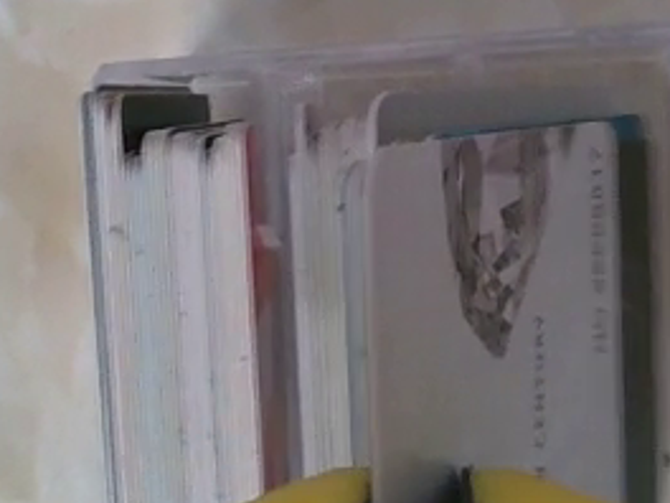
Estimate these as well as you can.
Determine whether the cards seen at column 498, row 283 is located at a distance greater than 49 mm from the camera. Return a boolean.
True
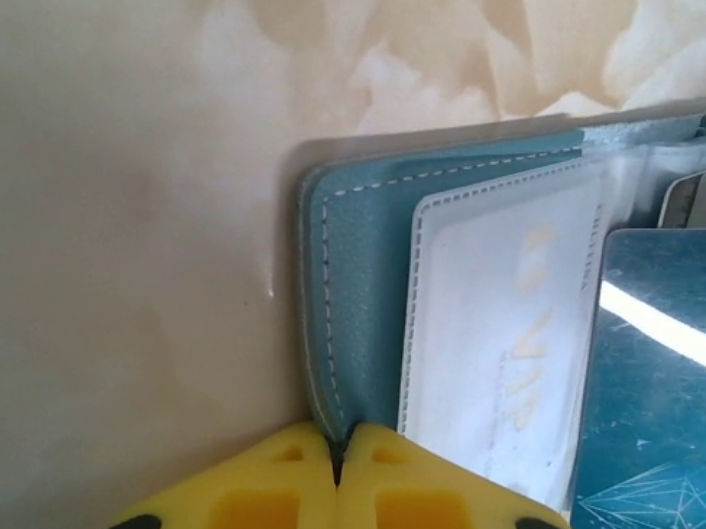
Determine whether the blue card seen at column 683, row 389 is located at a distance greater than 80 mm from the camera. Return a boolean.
True
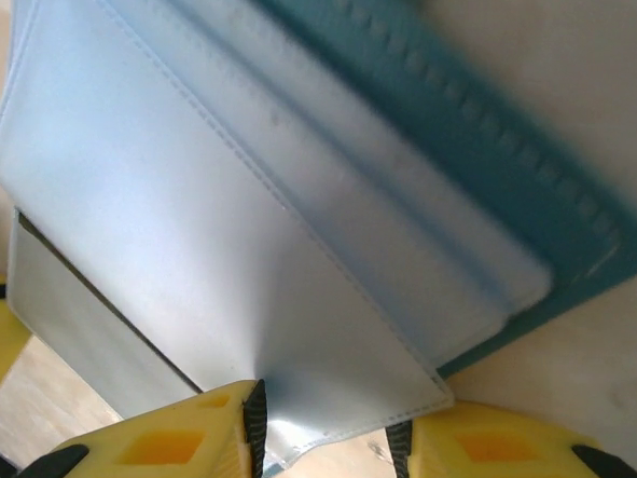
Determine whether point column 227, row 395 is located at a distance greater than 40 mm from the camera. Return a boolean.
True
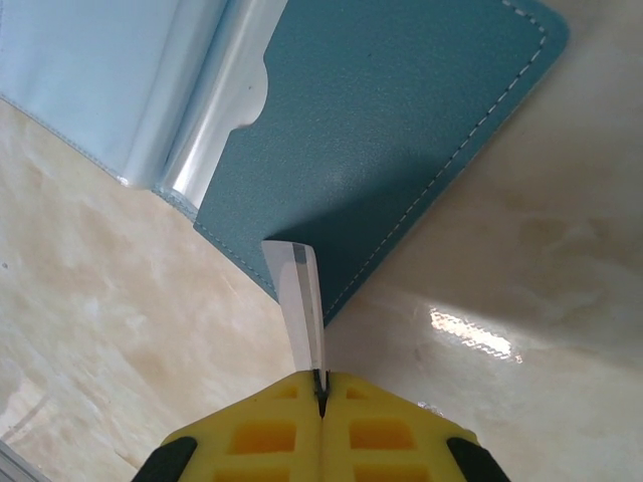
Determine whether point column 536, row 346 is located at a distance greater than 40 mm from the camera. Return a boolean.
True
